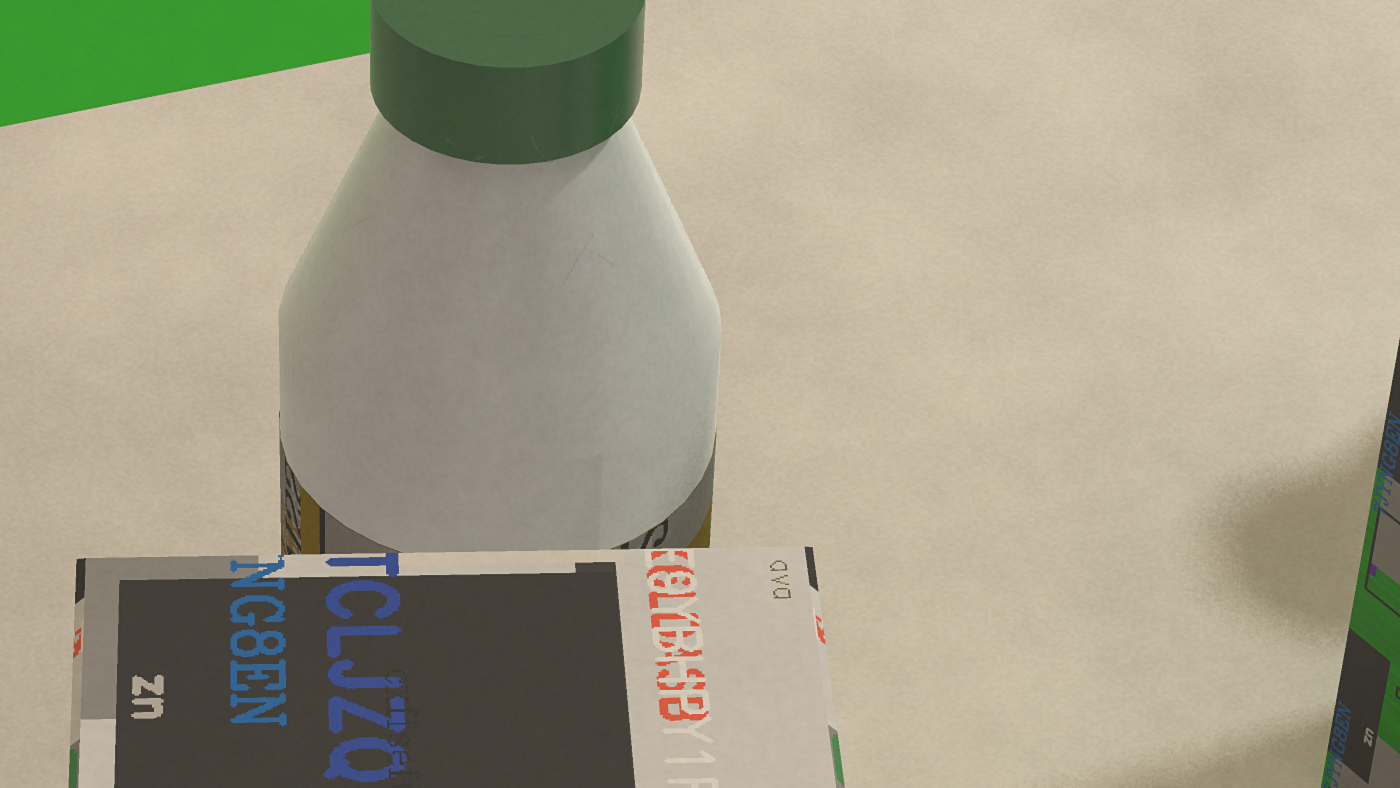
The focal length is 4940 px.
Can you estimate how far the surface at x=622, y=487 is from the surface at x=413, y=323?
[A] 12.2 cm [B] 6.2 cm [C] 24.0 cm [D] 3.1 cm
[D]
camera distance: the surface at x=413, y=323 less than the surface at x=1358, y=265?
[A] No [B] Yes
[B]
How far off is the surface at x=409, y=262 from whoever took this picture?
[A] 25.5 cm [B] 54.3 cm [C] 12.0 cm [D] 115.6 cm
[B]
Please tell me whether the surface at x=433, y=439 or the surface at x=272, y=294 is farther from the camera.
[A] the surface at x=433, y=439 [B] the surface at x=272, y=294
[B]
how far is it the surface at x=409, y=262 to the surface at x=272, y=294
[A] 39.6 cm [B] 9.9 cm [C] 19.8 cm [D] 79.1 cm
[C]
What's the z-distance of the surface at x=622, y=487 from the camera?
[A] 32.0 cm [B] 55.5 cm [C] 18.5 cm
[B]
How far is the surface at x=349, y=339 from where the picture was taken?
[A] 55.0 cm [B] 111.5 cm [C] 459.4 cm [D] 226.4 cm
[A]
